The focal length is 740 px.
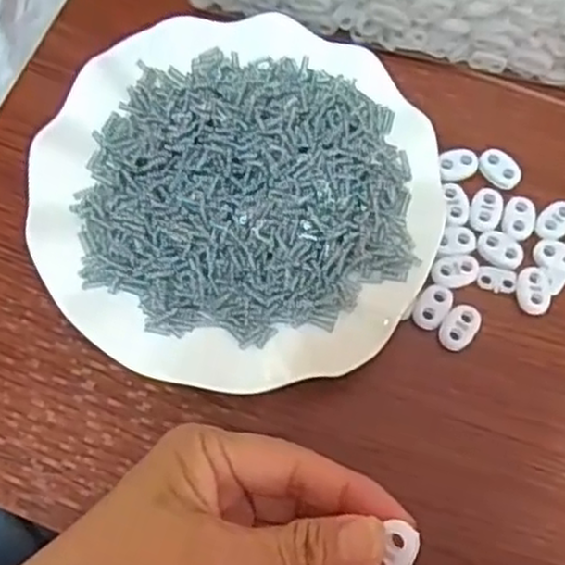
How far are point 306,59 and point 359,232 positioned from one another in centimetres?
9.8

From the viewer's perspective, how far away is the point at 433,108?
0.39 meters

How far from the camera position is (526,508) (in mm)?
309

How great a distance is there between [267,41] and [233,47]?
0.02 meters

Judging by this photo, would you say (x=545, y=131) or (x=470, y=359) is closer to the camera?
(x=470, y=359)

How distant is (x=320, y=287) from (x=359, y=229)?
3.3 cm

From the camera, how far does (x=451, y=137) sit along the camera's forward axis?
0.38 metres

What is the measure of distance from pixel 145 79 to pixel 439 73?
0.504 feet

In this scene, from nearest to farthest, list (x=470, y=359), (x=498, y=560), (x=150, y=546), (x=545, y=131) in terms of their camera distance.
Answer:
(x=150, y=546)
(x=498, y=560)
(x=470, y=359)
(x=545, y=131)

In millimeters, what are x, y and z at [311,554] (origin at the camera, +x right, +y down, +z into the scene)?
(9, 86, 228)

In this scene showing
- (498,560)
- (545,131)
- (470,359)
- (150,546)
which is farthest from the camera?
(545,131)

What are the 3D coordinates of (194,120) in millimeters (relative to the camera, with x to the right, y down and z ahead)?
(-41, -75, 351)

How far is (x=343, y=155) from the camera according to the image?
0.35 metres

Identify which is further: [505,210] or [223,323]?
[505,210]

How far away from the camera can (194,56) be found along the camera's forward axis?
375 mm

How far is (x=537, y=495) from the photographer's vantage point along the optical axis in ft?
1.02

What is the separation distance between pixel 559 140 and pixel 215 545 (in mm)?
276

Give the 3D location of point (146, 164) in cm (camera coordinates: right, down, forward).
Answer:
(-6.3, -5.5, 34.8)

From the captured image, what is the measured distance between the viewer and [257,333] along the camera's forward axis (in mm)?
326

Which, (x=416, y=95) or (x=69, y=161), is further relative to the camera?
(x=416, y=95)

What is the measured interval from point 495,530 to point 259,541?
0.429 feet

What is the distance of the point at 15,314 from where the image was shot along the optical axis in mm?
346

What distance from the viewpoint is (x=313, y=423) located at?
31.8cm
